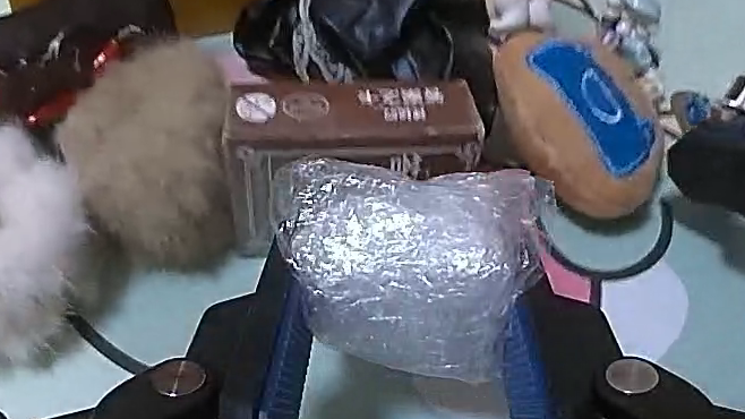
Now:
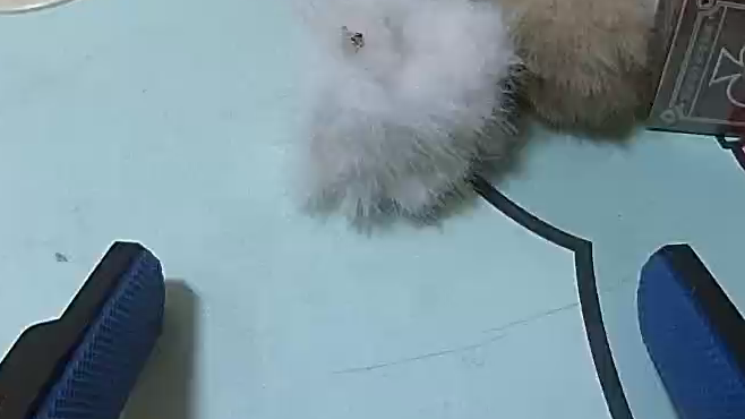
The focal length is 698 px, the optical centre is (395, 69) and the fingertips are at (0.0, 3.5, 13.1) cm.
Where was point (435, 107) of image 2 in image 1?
[12, 281]
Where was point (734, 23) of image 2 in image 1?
[282, 168]
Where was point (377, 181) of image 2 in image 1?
out of view
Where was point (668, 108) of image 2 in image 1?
[251, 238]
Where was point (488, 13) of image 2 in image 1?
[61, 182]
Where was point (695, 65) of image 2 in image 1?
[259, 205]
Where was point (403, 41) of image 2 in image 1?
out of view
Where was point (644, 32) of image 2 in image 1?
[201, 184]
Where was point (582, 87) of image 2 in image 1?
[152, 240]
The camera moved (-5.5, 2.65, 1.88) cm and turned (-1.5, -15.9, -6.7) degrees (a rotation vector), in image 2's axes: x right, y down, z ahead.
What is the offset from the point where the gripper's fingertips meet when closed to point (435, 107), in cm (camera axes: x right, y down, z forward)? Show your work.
In image 1: (12, 281)
Lens distortion: too large to triangulate
Depth by eye ≈ 12.7 cm
Right of the camera = (x − centre x) × depth / focal length = (435 − 395) × 12.7 / 698 = 0.7 cm
Down from the camera = (y − centre y) × depth / focal length = (107 − 69) × 12.7 / 698 = 0.7 cm
Offset = (right, down, depth) − fingertips = (0.7, 0.7, 12.7) − (0.0, 3.5, 13.1) = (0.7, -2.8, -0.4) cm
Would the fingertips close on that exact spot? no
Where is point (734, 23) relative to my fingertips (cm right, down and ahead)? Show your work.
In image 1: (282, 168)
Lens distortion: too large to triangulate
Depth by eye ≈ 13.2 cm
Right of the camera ≈ 7.0 cm
Down from the camera ≈ -1.0 cm
Offset = (right, down, depth) − fingertips = (7.0, -1.0, 13.2) − (0.0, 3.5, 13.1) = (7.0, -4.5, 0.1) cm
Would the fingertips close on that exact spot? no
